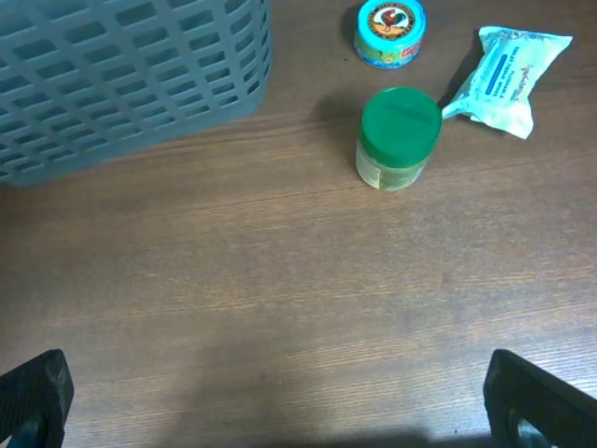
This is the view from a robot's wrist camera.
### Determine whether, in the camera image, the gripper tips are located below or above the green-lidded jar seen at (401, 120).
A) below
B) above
A

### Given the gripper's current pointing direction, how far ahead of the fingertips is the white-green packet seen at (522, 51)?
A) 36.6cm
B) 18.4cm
A

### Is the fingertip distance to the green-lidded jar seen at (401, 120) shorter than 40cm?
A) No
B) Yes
B

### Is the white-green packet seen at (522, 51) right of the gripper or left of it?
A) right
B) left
A

